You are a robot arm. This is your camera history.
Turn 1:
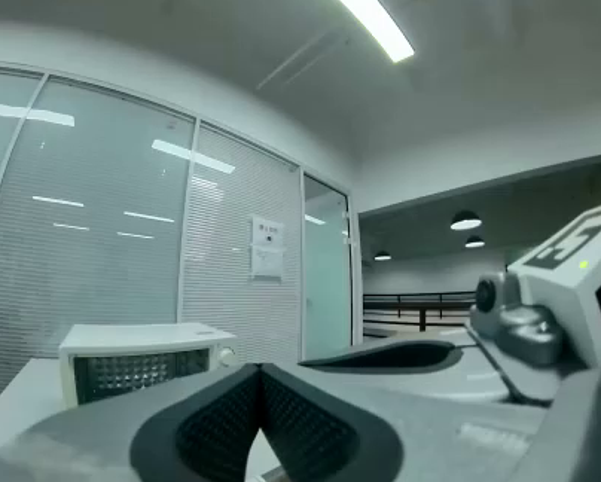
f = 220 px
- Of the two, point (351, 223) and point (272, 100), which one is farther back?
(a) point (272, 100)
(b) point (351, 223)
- (b) point (351, 223)
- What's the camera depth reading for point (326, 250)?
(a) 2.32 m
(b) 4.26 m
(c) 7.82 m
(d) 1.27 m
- (a) 2.32 m
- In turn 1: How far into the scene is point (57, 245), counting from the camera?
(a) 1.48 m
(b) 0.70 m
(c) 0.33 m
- (b) 0.70 m
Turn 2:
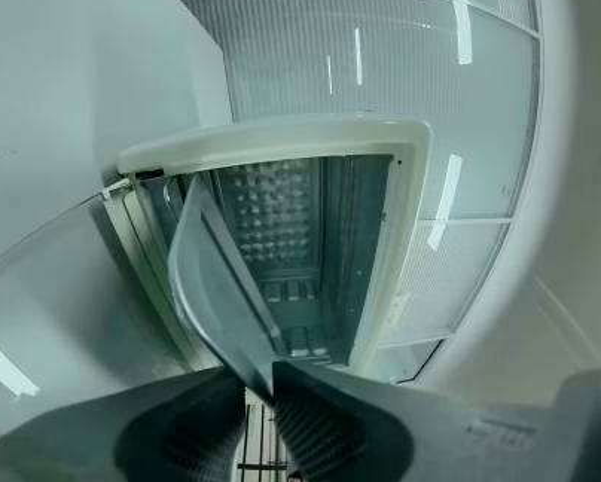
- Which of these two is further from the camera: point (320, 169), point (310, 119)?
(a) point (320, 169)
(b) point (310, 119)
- (a) point (320, 169)
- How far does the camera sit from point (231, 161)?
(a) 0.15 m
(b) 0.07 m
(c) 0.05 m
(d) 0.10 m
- (a) 0.15 m
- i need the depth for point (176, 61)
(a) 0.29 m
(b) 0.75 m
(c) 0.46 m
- (a) 0.29 m
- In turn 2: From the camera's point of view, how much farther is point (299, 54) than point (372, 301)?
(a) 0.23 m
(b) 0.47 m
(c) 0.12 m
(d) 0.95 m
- (b) 0.47 m
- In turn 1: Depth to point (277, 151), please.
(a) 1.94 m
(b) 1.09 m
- (a) 1.94 m
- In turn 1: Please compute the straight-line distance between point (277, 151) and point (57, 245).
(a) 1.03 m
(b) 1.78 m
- (b) 1.78 m
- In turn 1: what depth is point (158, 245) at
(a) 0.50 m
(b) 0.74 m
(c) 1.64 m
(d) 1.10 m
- (d) 1.10 m
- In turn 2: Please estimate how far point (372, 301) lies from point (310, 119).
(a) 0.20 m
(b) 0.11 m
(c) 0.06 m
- (a) 0.20 m
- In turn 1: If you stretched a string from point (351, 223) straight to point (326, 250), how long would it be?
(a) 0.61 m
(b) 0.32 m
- (a) 0.61 m
